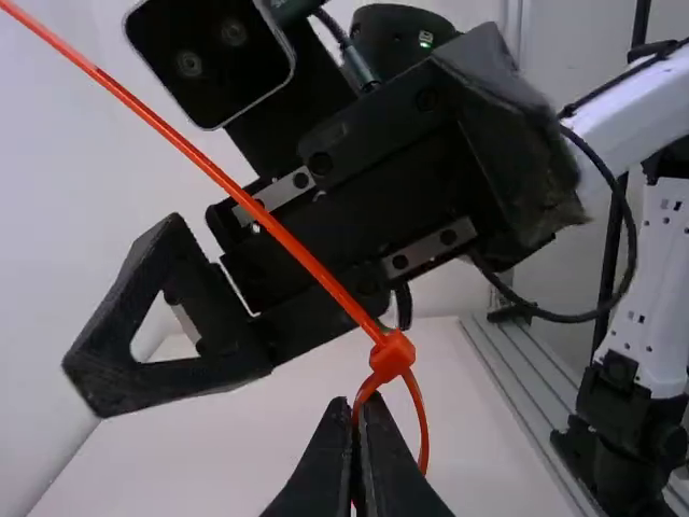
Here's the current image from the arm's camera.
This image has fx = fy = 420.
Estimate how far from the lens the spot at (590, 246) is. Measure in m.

0.909

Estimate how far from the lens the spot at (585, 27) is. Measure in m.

0.799

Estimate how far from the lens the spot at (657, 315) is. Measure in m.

0.370

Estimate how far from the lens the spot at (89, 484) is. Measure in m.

0.565

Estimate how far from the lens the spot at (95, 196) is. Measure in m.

0.763

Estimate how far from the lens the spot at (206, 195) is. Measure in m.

0.902

